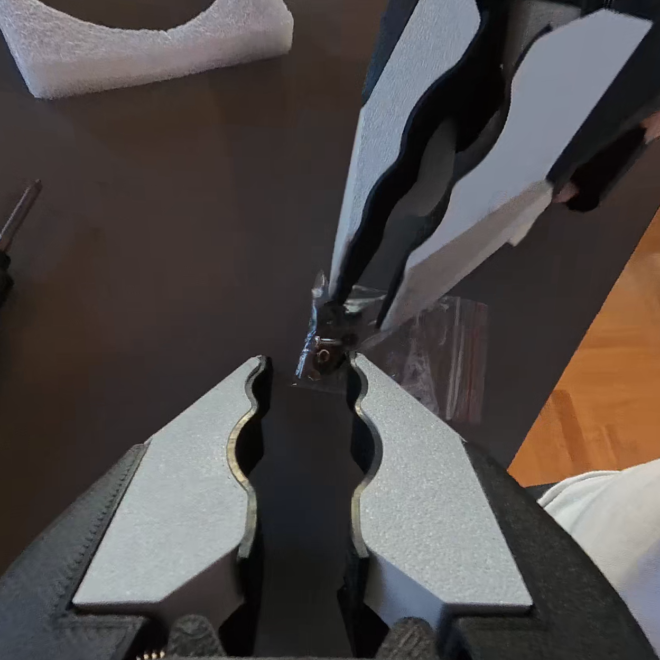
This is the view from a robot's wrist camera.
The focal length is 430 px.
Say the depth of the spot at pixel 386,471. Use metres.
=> Depth: 0.084 metres.
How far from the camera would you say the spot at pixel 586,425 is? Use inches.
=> 55.5 inches, roughly.
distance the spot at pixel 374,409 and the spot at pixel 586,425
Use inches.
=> Around 62.1 inches.
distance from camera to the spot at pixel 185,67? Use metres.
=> I'd estimate 0.204 metres.
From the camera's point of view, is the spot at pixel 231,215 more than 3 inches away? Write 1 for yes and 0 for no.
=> 1
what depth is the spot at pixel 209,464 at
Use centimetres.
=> It's about 8.4 centimetres away.
